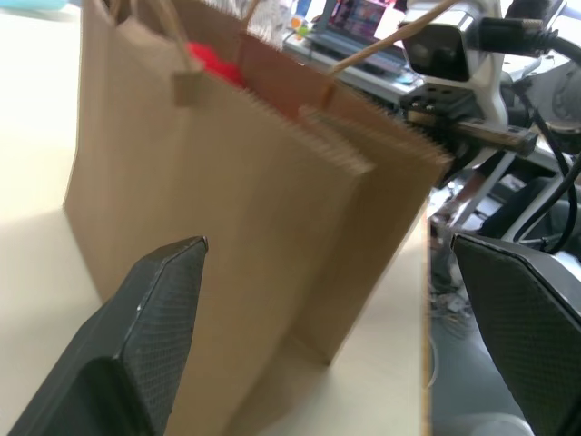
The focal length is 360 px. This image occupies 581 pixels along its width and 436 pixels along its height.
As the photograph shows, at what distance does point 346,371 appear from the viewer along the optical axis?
234mm

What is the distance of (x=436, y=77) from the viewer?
0.235 m

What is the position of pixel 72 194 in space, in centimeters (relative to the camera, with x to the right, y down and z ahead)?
(-14.3, -1.8, 23.7)

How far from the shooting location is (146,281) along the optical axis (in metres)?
0.068

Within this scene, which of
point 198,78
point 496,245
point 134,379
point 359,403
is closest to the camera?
point 134,379

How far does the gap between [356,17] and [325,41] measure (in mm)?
115

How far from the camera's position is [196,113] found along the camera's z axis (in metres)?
0.128

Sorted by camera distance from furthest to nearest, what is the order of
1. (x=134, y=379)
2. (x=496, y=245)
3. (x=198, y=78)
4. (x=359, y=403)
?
(x=359, y=403) > (x=198, y=78) > (x=496, y=245) > (x=134, y=379)

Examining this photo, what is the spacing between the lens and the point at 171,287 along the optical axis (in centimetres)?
7.3

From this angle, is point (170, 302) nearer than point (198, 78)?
Yes

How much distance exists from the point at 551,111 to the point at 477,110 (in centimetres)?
8.7

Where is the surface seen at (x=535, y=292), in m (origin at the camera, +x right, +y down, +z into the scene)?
(0.048, 0.014, 0.067)

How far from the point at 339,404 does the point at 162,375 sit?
6.99 inches

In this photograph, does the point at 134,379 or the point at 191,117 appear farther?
the point at 191,117

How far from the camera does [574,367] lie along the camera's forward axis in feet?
0.192

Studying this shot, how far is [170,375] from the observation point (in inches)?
2.77

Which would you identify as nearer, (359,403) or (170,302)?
(170,302)

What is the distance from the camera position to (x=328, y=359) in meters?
0.233

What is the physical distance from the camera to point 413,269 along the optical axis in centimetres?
34.7

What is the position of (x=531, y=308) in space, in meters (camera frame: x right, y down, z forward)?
(0.047, 0.017, 0.068)

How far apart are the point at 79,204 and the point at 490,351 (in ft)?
0.775

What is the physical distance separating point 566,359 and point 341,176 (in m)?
0.061

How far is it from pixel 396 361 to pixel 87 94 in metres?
0.258
